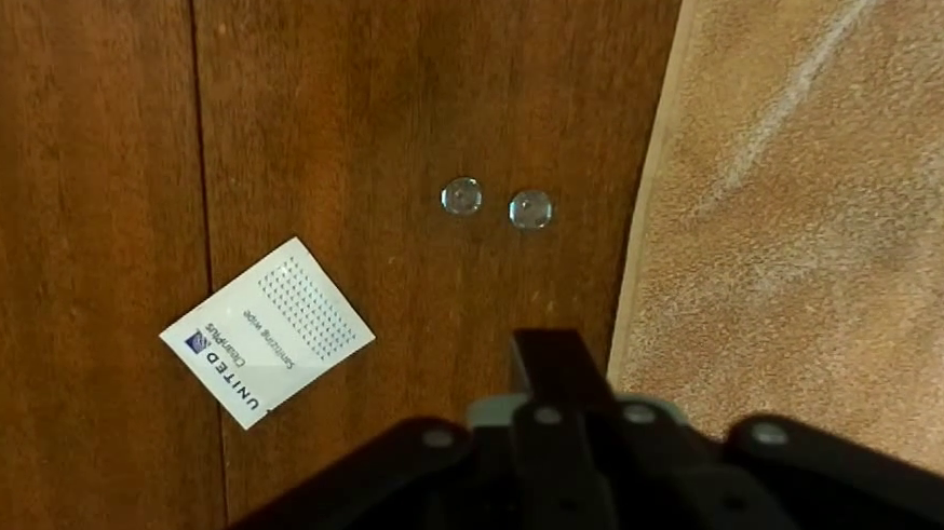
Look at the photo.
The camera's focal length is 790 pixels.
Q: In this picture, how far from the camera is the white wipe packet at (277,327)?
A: 0.375 meters or so.
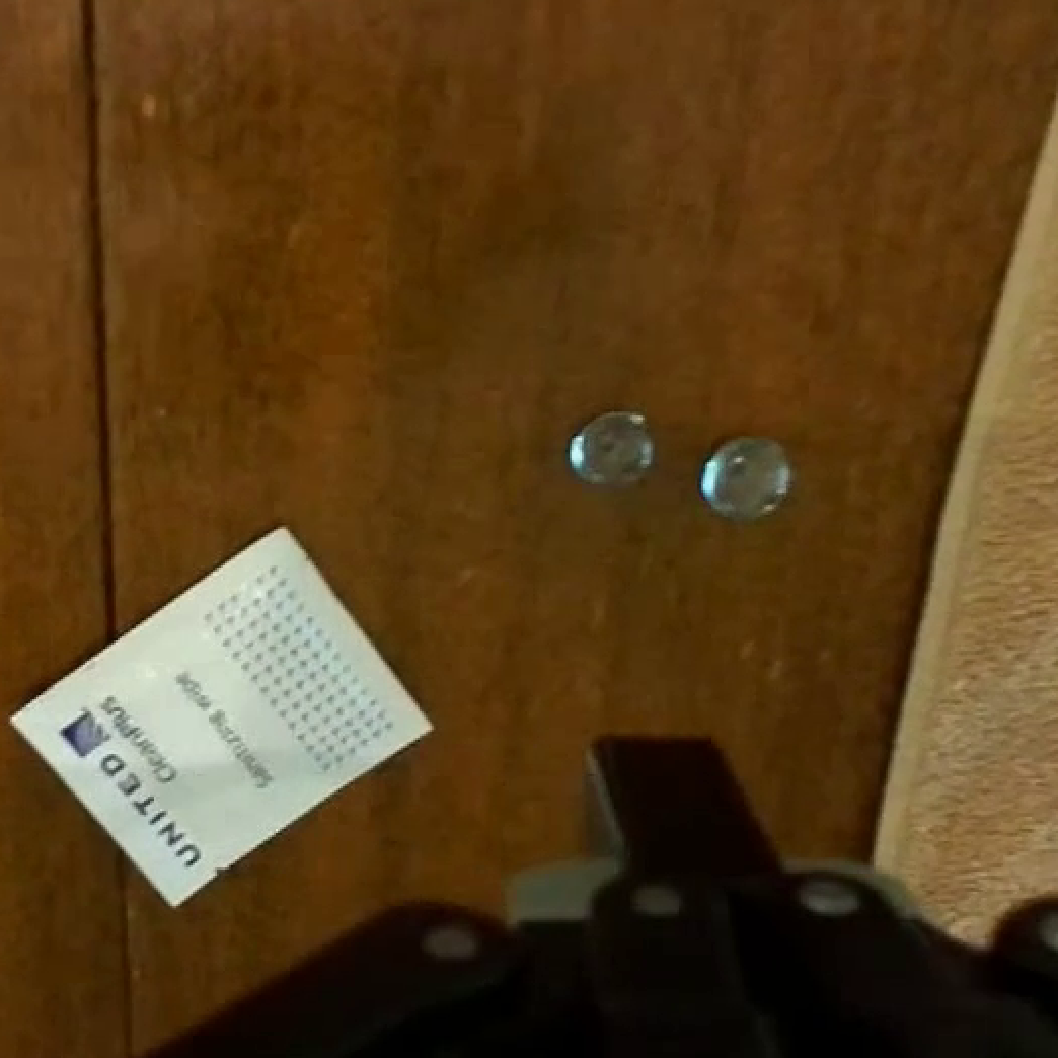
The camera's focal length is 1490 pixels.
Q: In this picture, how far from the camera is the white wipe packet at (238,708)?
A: 0.357 meters or so.
